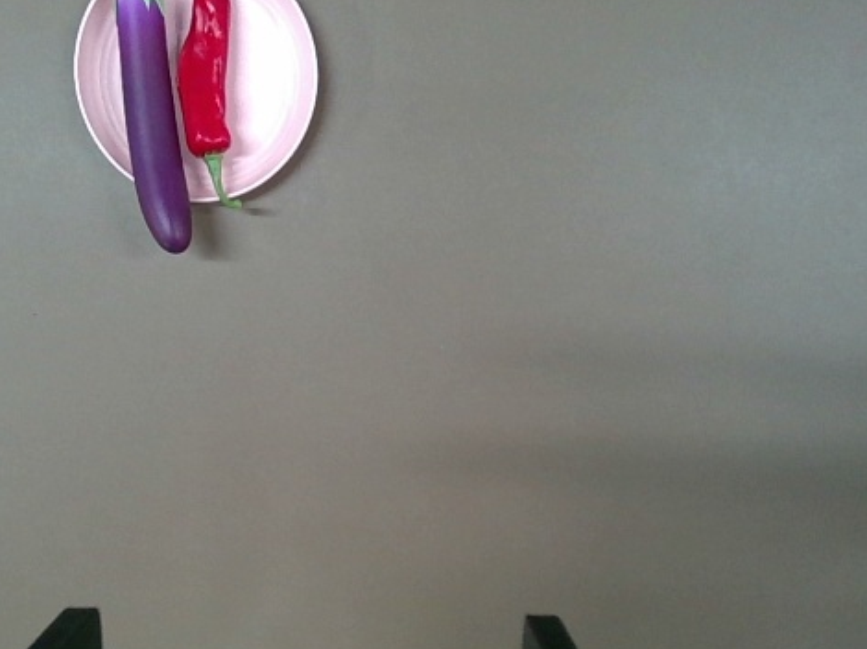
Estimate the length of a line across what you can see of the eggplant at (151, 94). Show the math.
Actual size ≈ 3.6 cm
Endpoints: (124, 98), (171, 92)
Size in pixels = √((171 − 124)² + (98 − 92)²) = 47 px
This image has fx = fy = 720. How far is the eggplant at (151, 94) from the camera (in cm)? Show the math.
Distance from the camera = focal length × actual size / size in pixels = 720 × 3.6 / 47 = 55.1 cm
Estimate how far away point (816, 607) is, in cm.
67.7
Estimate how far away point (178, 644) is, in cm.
71.1
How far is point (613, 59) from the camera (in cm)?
58.2
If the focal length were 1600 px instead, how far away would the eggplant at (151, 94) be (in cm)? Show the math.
Distance from the camera = focal length × actual size / size in pixels = 1600 × 3.6 / 47 = 122.6 cm
